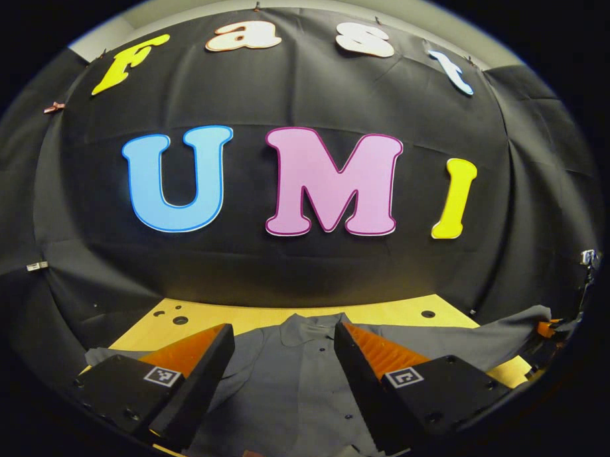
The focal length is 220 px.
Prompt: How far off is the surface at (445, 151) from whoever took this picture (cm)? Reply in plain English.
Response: Looking through the camera, the surface at (445, 151) is about 53.4 centimeters away.

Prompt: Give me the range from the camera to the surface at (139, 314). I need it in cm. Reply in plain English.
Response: Relative to the camera, the surface at (139, 314) sits at a depth of 56.2 centimeters.

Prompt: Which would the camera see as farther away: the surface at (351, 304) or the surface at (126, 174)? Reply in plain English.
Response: Given the surface at (351, 304) and the surface at (126, 174), the farther one from the lens is the surface at (351, 304).

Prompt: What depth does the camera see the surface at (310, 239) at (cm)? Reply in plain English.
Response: From the viewpoint of this photo, the surface at (310, 239) is 58.3 centimeters away.

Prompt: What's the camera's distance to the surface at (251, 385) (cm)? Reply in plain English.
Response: The distance between the lens and the surface at (251, 385) is 33.2 centimeters.

